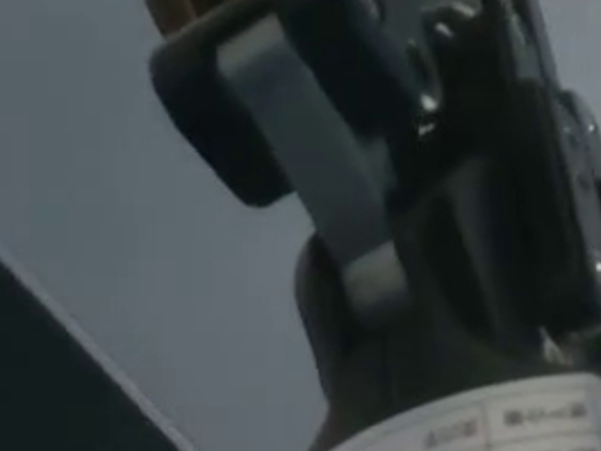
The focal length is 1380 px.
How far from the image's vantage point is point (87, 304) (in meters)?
1.474

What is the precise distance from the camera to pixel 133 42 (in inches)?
52.07

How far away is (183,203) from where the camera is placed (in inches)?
54.50

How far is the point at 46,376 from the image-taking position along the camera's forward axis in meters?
1.464

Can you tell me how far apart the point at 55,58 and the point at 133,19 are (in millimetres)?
100

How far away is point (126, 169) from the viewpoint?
138.9cm

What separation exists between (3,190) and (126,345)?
21.0cm

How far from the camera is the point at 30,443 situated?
1427 mm

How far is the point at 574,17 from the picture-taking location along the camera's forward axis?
3.798ft

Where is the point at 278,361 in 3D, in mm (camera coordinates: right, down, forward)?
(-22, 139, 1428)

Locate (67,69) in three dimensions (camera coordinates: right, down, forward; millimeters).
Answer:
(-230, -154, 1359)

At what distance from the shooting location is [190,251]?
140.7 cm

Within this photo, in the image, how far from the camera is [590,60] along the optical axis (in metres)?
1.168

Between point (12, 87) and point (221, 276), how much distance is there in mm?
284

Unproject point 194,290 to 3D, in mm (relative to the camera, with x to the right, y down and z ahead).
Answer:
(-109, 67, 1425)
